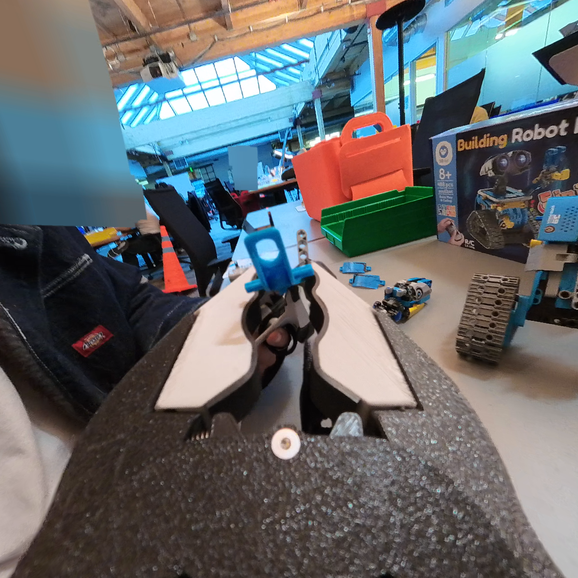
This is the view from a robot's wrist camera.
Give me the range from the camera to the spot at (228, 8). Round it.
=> The spot at (228, 8) sits 137 inches from the camera.
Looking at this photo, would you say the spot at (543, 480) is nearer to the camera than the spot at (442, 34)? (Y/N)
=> Y
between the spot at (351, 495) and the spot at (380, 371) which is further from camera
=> Of the pair the spot at (351, 495) and the spot at (380, 371), the one farther out is the spot at (380, 371).
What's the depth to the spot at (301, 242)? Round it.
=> The distance between the lens and the spot at (301, 242) is 7 inches.
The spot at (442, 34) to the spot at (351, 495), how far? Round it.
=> Straight-line distance, the spot at (442, 34) to the spot at (351, 495): 270 inches.
